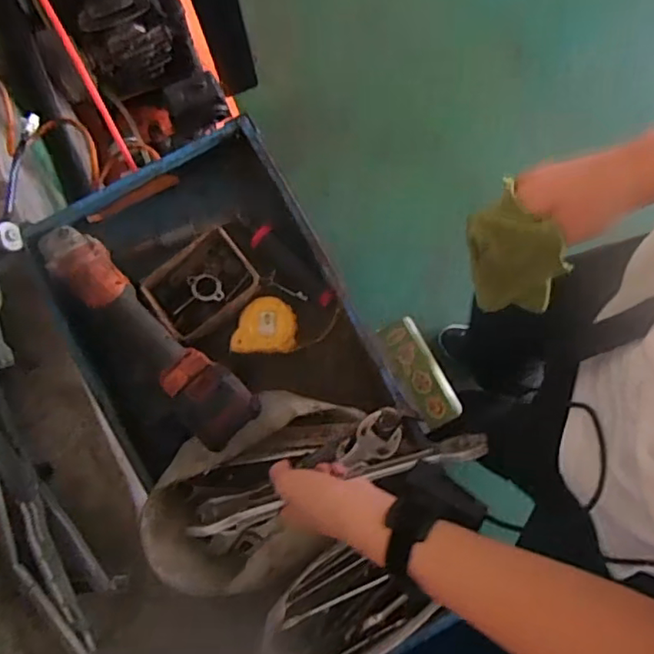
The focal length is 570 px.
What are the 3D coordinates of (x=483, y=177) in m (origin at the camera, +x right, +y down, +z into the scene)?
(0.494, -0.472, 1.792)

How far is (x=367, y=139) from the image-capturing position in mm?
1777

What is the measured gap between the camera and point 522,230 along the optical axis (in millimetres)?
453

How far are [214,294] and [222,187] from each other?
0.16m

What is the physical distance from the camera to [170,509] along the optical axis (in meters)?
0.67

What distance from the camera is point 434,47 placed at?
5.684 feet

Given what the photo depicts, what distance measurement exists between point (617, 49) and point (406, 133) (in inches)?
25.57

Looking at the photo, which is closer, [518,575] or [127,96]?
[518,575]

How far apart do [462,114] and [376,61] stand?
0.31 m

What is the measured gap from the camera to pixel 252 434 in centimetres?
67.0

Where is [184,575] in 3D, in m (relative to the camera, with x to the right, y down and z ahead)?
(-0.158, 0.276, 0.642)

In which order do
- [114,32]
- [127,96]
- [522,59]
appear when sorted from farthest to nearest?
[522,59]
[127,96]
[114,32]

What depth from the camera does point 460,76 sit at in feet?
5.75

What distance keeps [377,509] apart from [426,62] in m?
1.62

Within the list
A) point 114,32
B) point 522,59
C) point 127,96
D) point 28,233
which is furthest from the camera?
point 522,59

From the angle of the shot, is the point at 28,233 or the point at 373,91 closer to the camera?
the point at 28,233

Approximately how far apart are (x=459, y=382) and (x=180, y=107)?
29.57 inches

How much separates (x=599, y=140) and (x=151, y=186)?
1.52 m

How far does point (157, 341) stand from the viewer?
27.10 inches

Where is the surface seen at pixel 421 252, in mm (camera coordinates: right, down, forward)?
(295, -233, 1784)

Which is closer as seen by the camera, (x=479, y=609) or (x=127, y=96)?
(x=479, y=609)

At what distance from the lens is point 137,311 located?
0.69 meters

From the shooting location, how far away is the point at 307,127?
171.1cm
